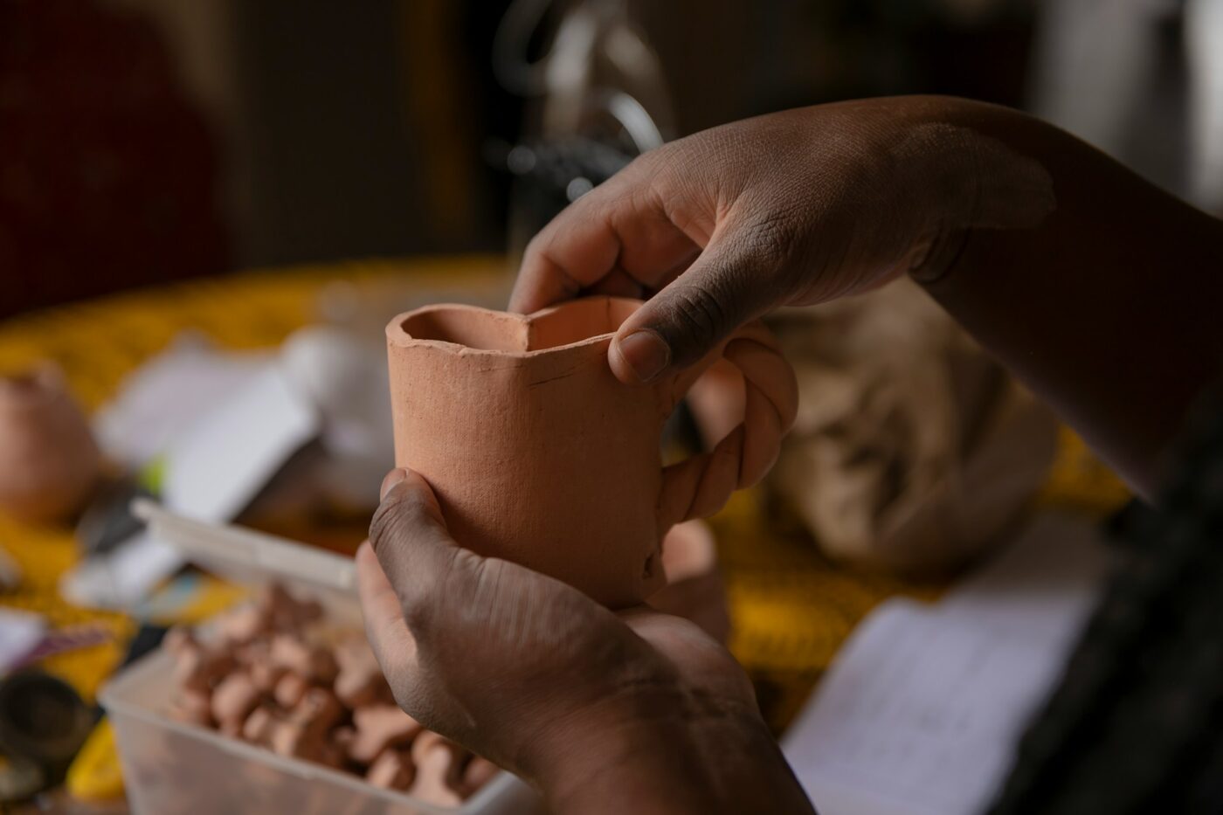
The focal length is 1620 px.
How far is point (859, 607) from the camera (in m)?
0.692
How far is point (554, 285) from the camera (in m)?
0.491
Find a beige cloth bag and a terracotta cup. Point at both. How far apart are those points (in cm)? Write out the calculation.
Beige cloth bag: at (905, 433), depth ≈ 69.1 cm
Terracotta cup: at (570, 437), depth ≈ 44.0 cm
Gap across the image ≈ 13.7 cm
Depth gap = 69.1 − 44.0 = 25.1 cm
Distance = √(gap across the image² + depth gap²) = √(13.7² + 25.1²) = 28.6 cm
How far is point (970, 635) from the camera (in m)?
0.671
